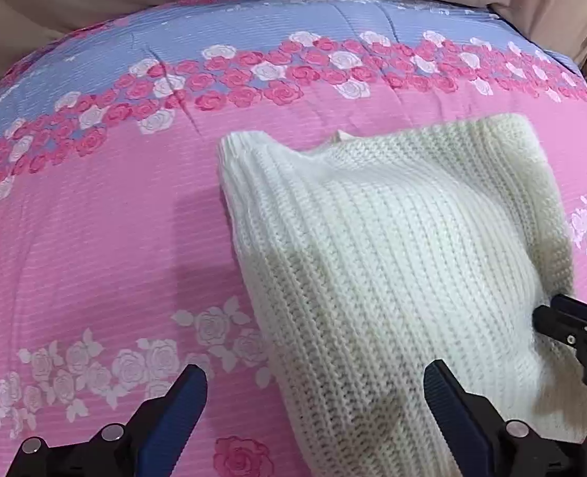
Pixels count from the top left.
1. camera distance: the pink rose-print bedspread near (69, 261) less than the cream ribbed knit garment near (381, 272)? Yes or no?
no
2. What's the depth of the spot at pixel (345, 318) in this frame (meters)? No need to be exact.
0.14 meters
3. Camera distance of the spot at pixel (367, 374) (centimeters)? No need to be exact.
13 centimeters
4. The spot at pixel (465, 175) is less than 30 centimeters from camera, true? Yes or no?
yes
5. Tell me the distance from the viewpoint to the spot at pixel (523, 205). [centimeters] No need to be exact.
18 centimeters
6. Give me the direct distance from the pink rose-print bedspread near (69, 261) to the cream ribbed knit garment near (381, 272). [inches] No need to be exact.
9 inches
